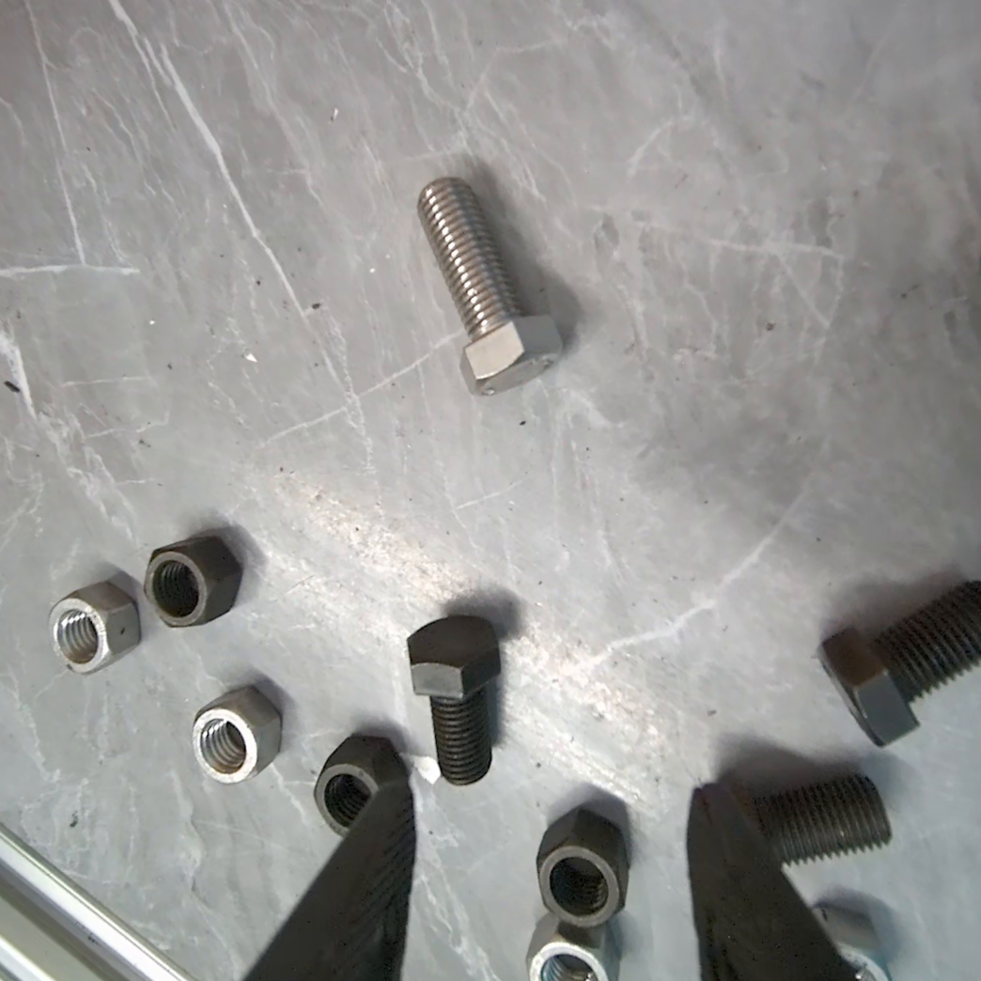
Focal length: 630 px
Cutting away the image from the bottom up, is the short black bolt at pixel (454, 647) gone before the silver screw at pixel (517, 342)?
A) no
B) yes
B) yes
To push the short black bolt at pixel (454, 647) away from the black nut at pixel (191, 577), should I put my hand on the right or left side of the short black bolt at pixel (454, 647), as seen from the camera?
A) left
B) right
A) left
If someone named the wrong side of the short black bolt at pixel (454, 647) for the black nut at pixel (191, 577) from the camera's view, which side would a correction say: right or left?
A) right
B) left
B) left
